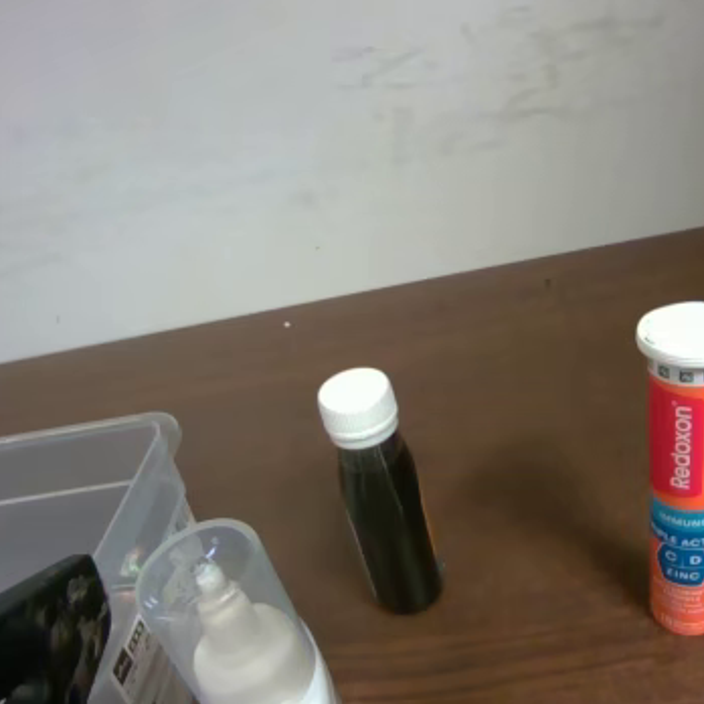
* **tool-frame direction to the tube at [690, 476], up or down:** down
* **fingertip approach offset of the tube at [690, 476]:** 0.113 m
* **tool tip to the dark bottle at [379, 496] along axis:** 0.147 m
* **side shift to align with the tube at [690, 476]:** 0.091 m to the right
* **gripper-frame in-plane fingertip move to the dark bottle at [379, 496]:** 0.018 m to the left; 0.095 m down
